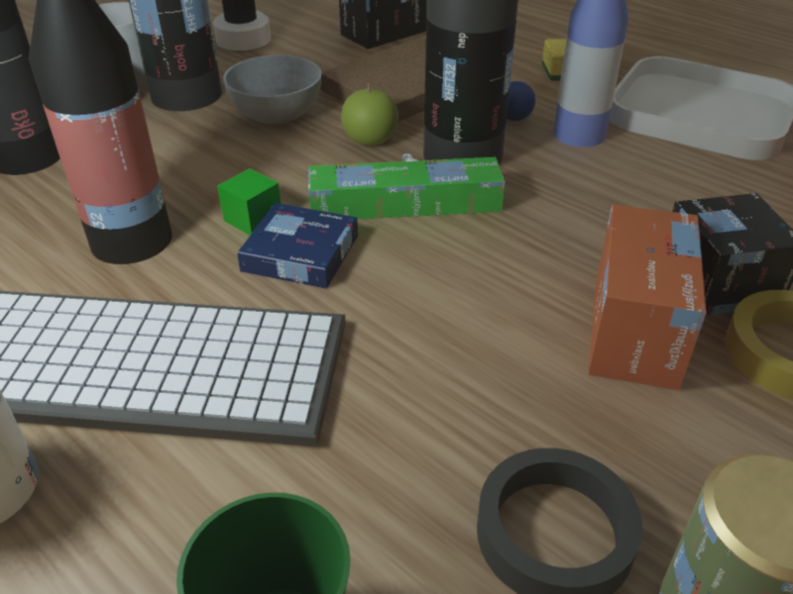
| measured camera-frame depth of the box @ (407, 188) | 74.1 cm |
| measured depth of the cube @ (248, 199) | 71.3 cm |
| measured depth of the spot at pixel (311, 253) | 67.9 cm |
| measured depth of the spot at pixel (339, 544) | 40.3 cm |
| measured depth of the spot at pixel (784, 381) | 57.2 cm |
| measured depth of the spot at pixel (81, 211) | 67.7 cm |
